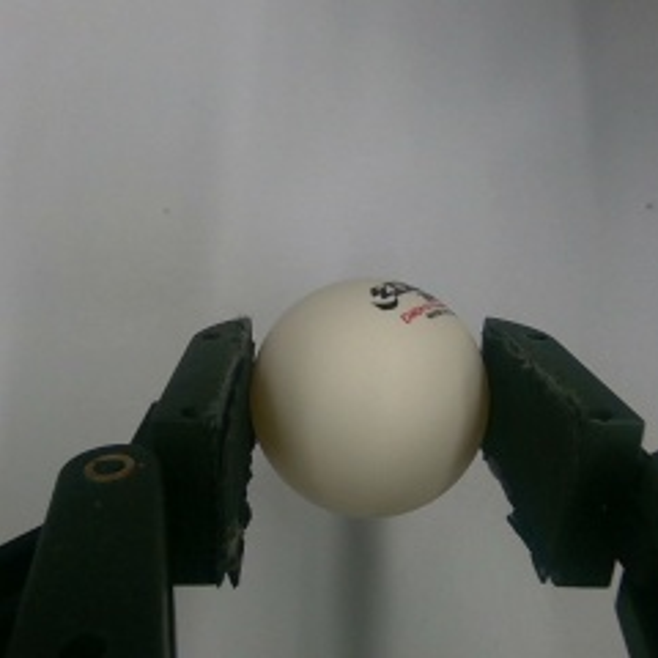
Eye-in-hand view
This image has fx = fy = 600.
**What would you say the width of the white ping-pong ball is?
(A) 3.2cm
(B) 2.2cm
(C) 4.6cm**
A

